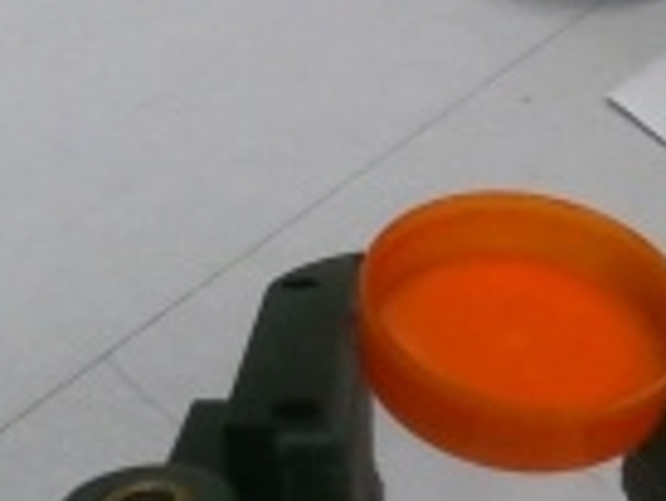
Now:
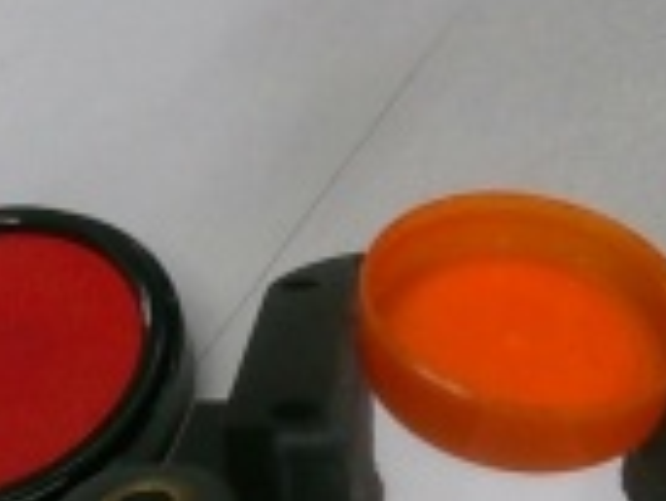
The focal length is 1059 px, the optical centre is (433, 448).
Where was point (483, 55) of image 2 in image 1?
out of view
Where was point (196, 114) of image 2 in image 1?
out of view
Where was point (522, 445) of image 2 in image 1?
on the gripper
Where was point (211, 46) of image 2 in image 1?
out of view
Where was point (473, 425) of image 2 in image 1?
on the gripper
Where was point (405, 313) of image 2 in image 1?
on the gripper
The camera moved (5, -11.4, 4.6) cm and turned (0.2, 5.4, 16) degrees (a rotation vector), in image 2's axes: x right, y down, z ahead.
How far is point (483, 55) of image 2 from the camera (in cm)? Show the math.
Match in image 1: out of view, so can't triangulate
Estimated depth ≈ 23.5 cm
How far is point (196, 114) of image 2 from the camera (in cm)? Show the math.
Match in image 1: out of view, so can't triangulate
Estimated depth ≈ 22.8 cm
